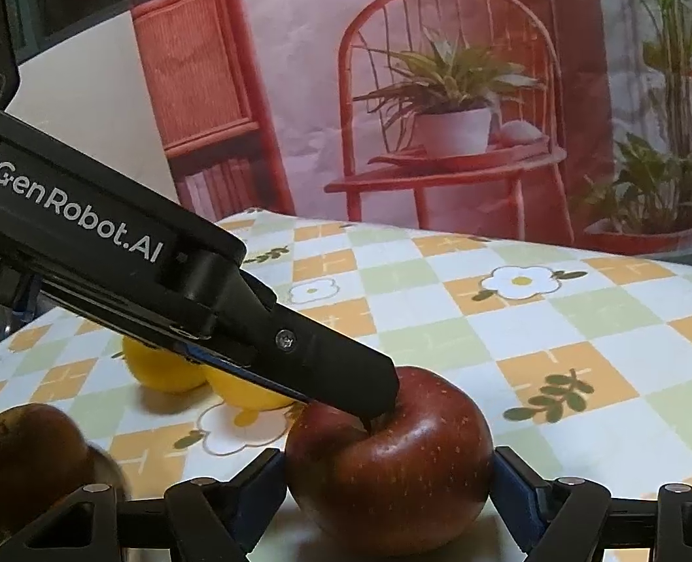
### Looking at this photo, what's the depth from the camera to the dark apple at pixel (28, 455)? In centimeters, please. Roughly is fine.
16

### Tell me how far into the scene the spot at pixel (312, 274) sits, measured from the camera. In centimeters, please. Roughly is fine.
41

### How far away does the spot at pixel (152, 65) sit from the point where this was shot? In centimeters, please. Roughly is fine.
77

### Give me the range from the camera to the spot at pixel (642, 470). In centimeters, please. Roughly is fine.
15

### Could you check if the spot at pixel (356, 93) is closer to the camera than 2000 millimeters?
Yes.

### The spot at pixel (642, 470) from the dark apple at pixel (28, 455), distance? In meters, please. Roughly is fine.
0.25

